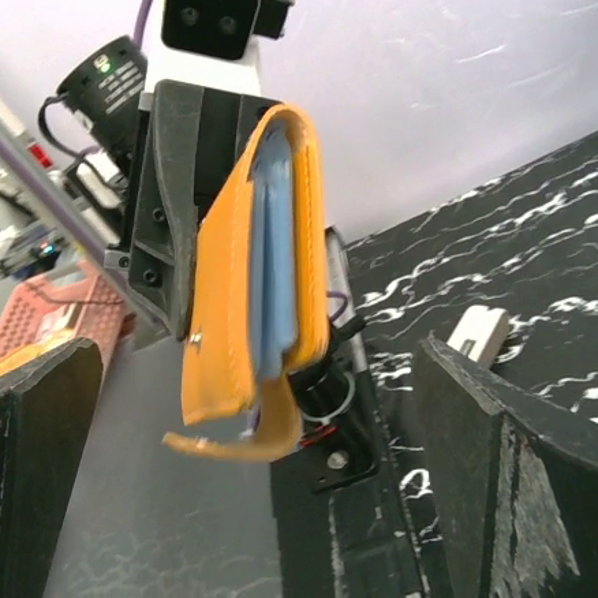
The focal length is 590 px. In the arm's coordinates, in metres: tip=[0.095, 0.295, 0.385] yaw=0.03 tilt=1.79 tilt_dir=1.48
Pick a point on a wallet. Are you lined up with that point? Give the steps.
Wallet: pixel (260, 328)
Spot straight below the gripper: (252, 349)
Offset right in the picture ≈ 0.003 m
Offset up in the picture ≈ 0.004 m
Picture right, in the arm's axes = (cos(yaw), sin(yaw)) = (cos(0.03), sin(0.03)) = (1.000, 0.030)
Picture up, in the arm's axes = (-sin(yaw), cos(yaw)) = (-0.030, 1.000)
Move = offset right * picture right + offset up * picture up = 0.003 * (1.000, 0.030) + 0.004 * (-0.030, 1.000) = (0.003, 0.004) m
New position = tip + move = (0.095, 0.295) + (0.003, 0.004) = (0.098, 0.299) m
Length of the move = sqrt(0.003^2 + 0.004^2) = 0.005 m
Lined up (within 0.02 m)? 0.005 < 0.02, so yes
